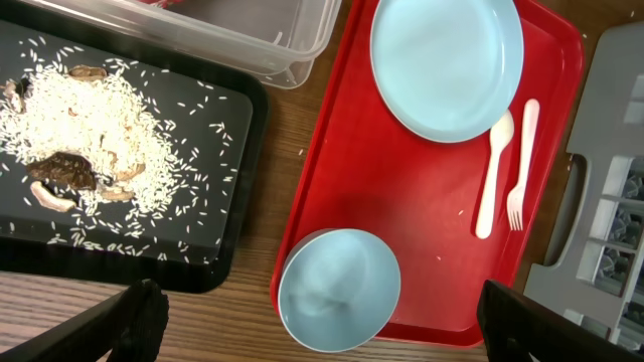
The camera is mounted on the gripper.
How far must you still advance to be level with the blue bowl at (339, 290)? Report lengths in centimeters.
19.1
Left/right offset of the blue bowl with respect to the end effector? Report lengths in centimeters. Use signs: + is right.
1.8
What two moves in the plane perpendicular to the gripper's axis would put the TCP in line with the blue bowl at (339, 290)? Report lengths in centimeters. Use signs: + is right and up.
(1.8, -18.5)
